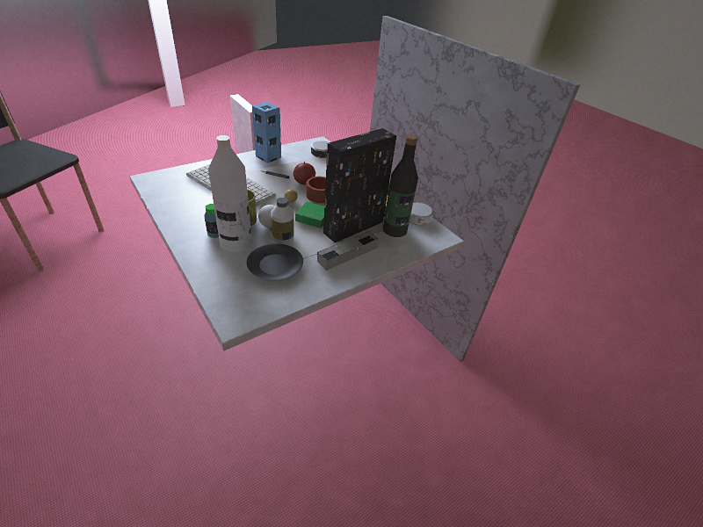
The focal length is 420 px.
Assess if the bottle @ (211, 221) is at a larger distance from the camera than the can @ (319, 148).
nope
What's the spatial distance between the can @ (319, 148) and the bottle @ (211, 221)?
roughly 60 cm
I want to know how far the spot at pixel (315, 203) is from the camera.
roughly 136 cm
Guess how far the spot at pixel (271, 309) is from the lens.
roughly 100 cm
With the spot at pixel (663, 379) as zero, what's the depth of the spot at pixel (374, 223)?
roughly -64 cm
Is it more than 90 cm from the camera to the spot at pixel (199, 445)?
yep
